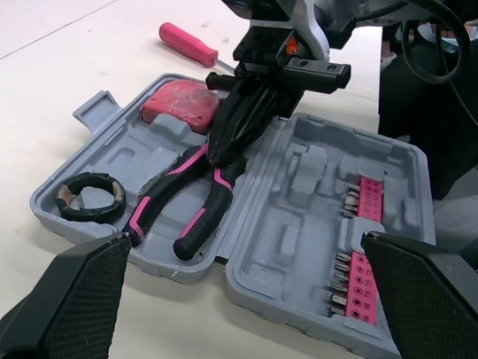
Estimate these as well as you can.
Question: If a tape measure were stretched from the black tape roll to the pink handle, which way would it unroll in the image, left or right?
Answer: Right

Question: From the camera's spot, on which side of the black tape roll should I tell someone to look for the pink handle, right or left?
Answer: Right

